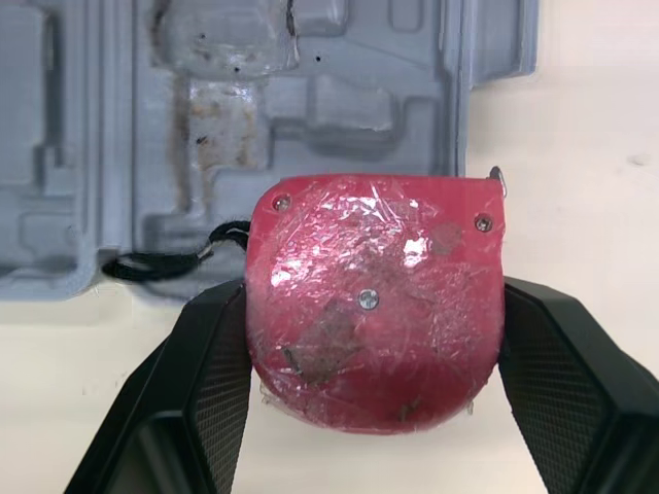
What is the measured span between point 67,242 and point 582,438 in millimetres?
174

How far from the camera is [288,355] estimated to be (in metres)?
0.09

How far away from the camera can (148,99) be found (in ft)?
0.50

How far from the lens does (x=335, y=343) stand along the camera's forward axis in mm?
84

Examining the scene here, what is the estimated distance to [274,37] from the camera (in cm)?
16.0

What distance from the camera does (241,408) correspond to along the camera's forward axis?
83 millimetres

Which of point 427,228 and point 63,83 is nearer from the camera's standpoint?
point 427,228

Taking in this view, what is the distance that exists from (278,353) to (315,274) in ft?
0.06

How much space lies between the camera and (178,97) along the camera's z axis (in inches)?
6.19

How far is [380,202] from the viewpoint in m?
0.09

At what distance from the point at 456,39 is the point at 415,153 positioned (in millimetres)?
44

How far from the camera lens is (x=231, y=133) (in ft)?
0.53

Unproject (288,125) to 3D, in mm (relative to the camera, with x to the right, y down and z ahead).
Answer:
(-17, -50, 160)

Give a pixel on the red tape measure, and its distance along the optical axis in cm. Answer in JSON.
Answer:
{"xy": [372, 298], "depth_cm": 8.6}

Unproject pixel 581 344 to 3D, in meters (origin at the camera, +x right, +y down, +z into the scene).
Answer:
(0.042, 0.016, 0.066)

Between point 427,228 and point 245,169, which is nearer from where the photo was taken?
point 427,228

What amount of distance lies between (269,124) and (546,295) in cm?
12.1
